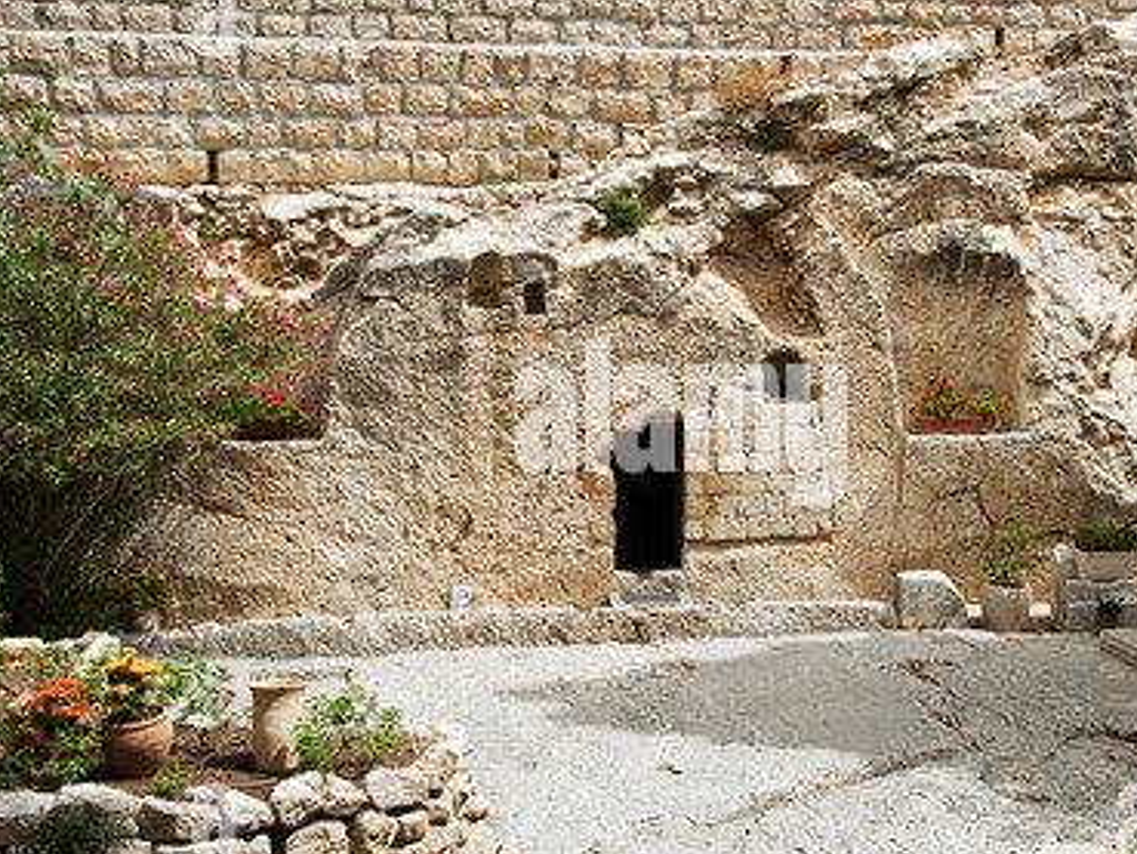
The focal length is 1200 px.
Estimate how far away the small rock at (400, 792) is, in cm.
555.5
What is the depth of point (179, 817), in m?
5.195
